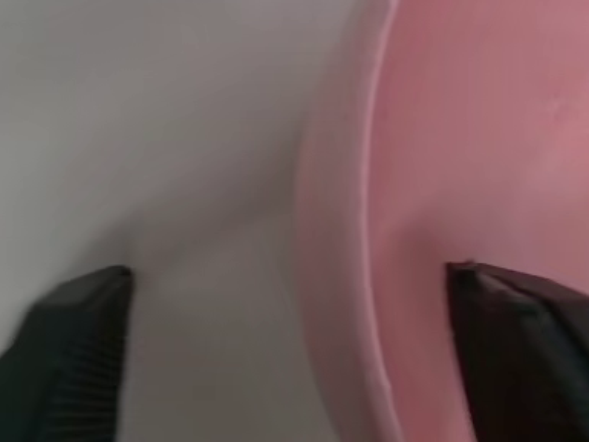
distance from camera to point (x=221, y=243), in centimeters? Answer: 10.7 centimeters
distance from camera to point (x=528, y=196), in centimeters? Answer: 12.2 centimeters
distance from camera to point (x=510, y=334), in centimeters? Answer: 7.8 centimeters
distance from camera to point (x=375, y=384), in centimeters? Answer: 7.1 centimeters
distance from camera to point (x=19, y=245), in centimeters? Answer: 9.6 centimeters
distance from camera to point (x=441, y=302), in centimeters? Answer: 10.5 centimeters
